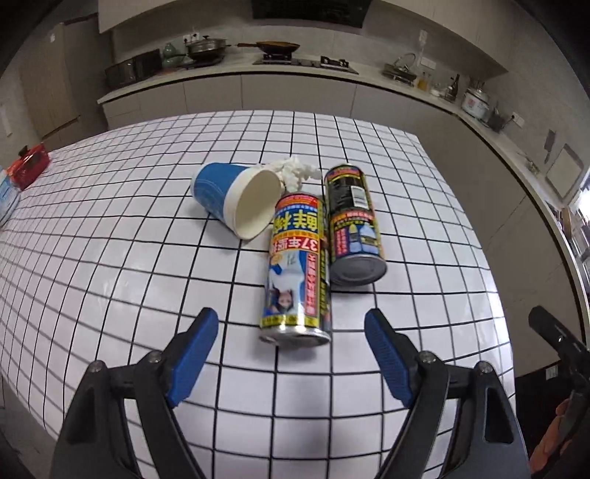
**Question:** is the spot at pixel (124, 326) further away than 9 centimetres from cam
**Answer:** yep

**Question:** Compute the depth of the spot at pixel (408, 205) in camera coordinates.
**Answer:** 29.1 centimetres

**Question:** Where along the depth axis is the spot at pixel (113, 195), counting from the camera?
**Answer:** 26.8 centimetres

**Question:** What's the depth to the spot at pixel (407, 364)?
**Answer:** 6.8 centimetres

**Question:** how far away is the spot at pixel (382, 135) from the spot at pixel (124, 326)
**Answer:** 55.4 centimetres

**Question:** Tell me how far into the scene the spot at pixel (306, 93) sits, measured from the camera.
**Answer:** 129.2 centimetres

**Question:** Of the spot at pixel (382, 135) and the spot at pixel (186, 69), which sits deeper in the scene?
**Answer:** the spot at pixel (186, 69)

